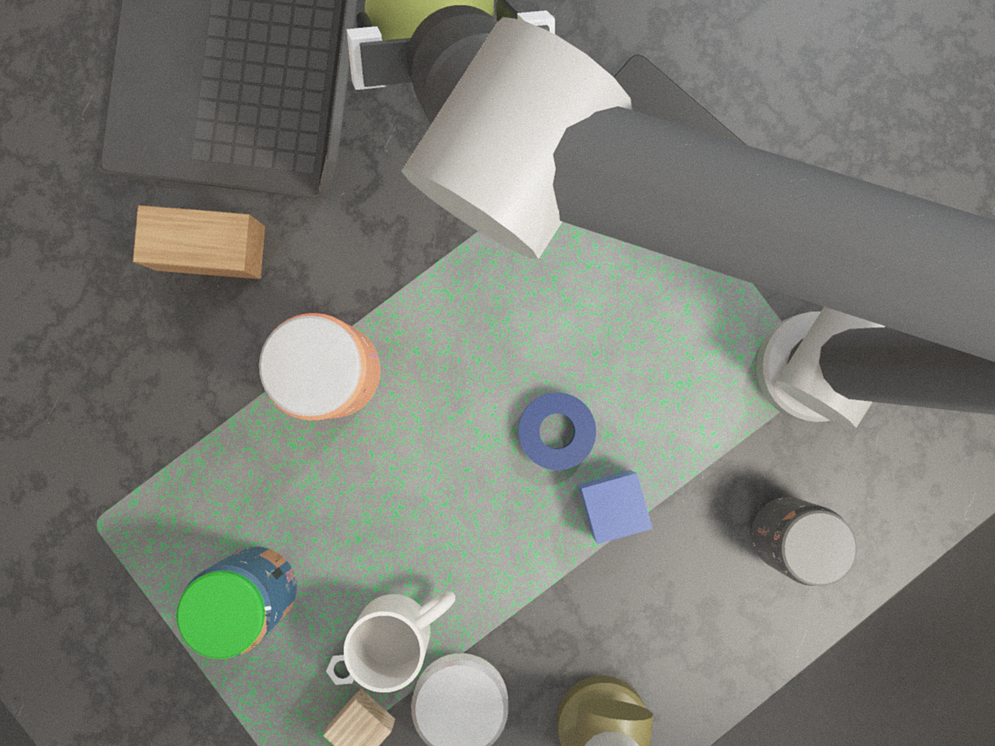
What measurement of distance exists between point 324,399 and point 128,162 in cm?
31.9

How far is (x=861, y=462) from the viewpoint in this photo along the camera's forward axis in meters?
1.048

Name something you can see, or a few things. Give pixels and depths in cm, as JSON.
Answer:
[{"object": "block", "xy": [360, 723], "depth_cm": 99.9}]

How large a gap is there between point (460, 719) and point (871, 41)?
0.716m

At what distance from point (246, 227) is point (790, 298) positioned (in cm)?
49.1

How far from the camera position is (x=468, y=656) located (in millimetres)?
1026

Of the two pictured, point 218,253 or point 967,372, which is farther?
point 218,253

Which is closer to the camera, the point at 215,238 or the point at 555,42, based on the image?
the point at 555,42

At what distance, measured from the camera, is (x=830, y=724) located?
5.424 ft

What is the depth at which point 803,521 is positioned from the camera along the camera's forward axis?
36.92 inches

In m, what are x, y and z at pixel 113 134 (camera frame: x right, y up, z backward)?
(-0.349, 0.216, -1.044)

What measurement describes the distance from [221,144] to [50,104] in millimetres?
165

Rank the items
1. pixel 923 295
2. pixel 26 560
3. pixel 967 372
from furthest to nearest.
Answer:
pixel 26 560, pixel 967 372, pixel 923 295

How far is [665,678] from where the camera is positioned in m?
1.043

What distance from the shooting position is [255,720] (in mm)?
1041

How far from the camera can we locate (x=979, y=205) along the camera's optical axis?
105.4 cm

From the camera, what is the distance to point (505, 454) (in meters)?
1.046

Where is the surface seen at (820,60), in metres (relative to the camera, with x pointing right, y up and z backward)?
(0.297, 0.288, -1.057)
